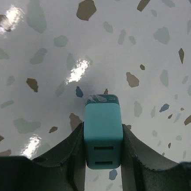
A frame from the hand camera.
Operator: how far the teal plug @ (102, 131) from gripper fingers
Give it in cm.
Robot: 2.9 cm
